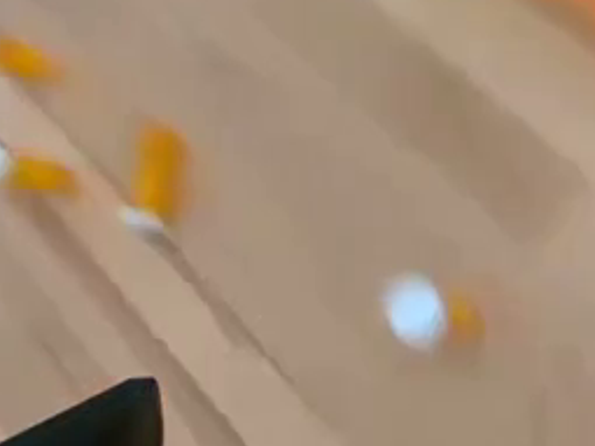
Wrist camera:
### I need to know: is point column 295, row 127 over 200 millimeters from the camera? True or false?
true

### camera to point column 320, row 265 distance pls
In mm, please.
423 millimeters

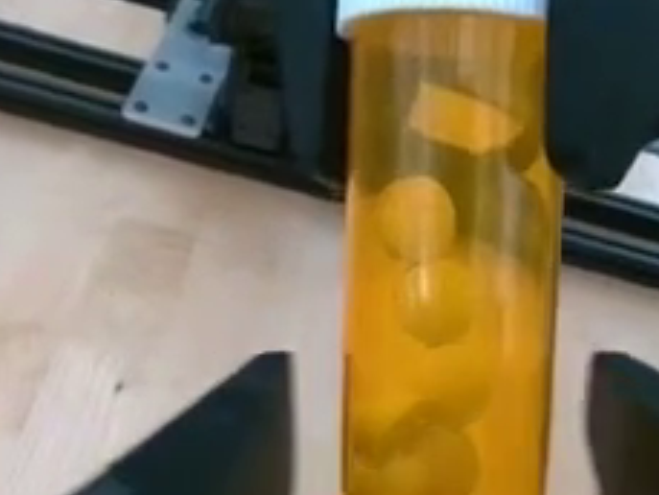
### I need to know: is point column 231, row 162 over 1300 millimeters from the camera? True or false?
false

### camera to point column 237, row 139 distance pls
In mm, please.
600 millimeters

